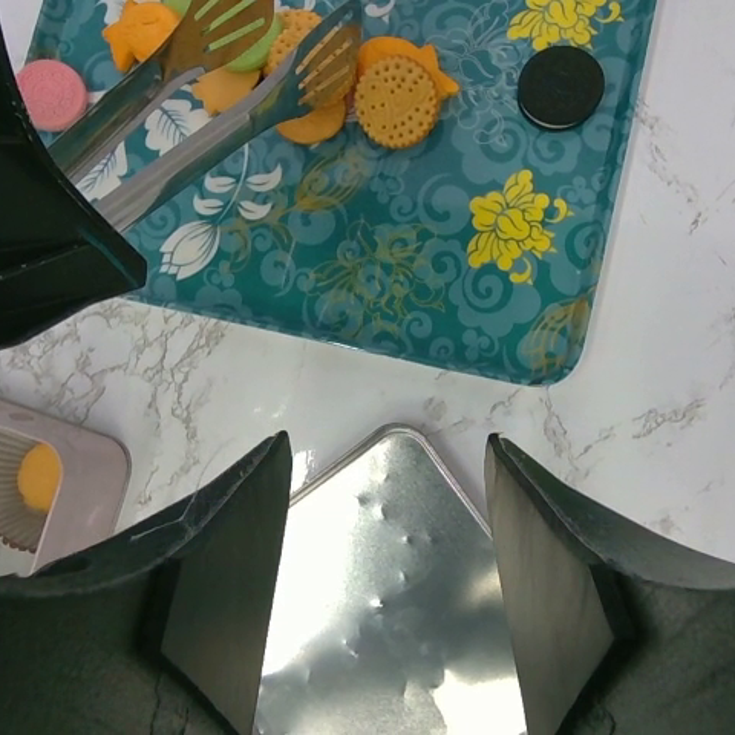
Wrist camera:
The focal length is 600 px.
Question: Is the tray at (339, 241) farther from the gripper's fingertips than 20 inches, taking the shortest straight path?
1. No 2. Yes
Answer: 1.

Question: Toward the tray at (339, 241) in the image: is the orange cookie at (397, 100) moved up or down?
1. down 2. up
Answer: 1.

